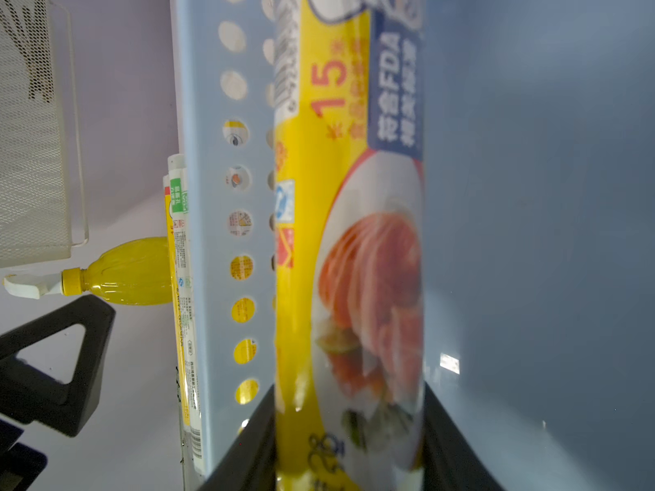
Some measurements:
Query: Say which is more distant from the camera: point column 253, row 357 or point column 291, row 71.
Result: Point column 253, row 357, I'd say.
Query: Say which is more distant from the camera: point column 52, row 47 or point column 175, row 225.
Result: Point column 52, row 47, I'd say.
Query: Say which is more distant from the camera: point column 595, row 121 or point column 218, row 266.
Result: Point column 218, row 266, I'd say.
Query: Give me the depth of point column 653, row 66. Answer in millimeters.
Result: Its depth is about 61 millimeters.
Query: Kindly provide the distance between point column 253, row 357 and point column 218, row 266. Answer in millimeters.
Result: I'd say 43 millimeters.
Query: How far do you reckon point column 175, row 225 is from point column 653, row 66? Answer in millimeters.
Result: That's roughly 322 millimeters.
